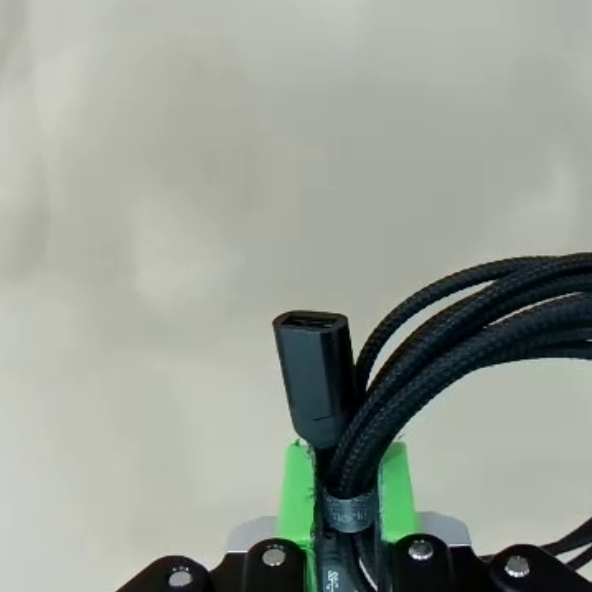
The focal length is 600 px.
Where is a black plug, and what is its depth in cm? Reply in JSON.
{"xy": [315, 366], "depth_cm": 12.9}
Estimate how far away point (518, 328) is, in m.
0.12
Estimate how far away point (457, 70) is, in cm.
28.3
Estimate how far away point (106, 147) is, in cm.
29.6
